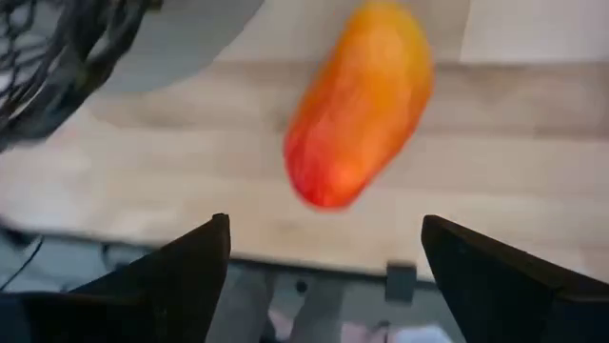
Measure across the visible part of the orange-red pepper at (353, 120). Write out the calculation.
True span ≈ 10.4 cm
Edges: (305, 201), (414, 20)
Span in the image = sqrt((414 - 305)^2 + (201 - 20)^2) = 211 px
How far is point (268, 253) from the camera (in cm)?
31.0
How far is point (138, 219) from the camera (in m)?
0.325
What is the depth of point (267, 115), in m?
0.214
